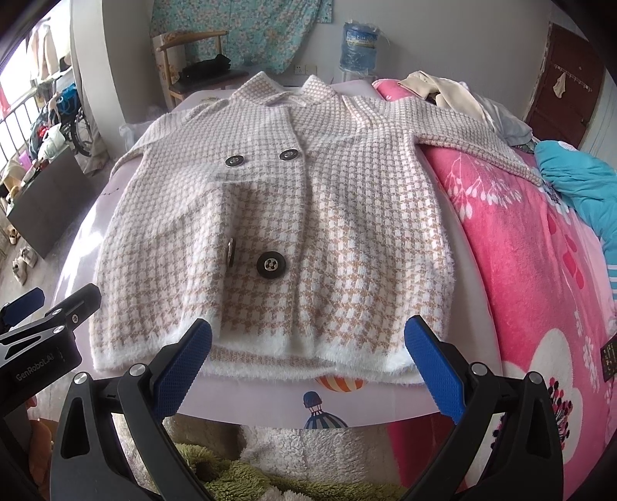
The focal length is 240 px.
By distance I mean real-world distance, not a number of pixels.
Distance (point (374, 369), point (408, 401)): 0.054 m.
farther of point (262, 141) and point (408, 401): Point (262, 141).
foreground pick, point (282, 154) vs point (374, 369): Point (374, 369).
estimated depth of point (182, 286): 0.203 m.
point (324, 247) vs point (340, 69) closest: Point (324, 247).
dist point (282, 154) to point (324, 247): 0.147 m.
